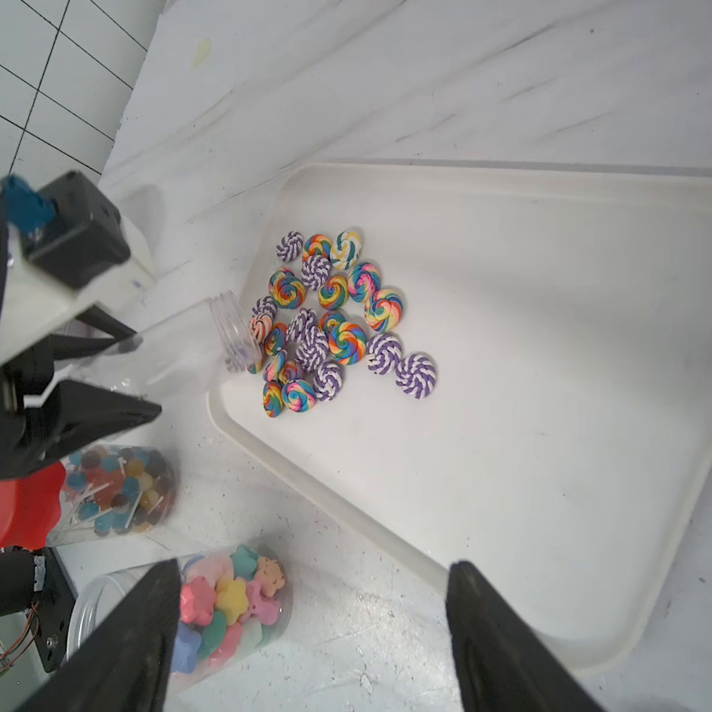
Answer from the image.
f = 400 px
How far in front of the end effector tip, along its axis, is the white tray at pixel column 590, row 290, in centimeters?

13.7 centimeters

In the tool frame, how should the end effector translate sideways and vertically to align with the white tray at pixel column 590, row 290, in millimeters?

right 143 millimeters and up 24 millimeters

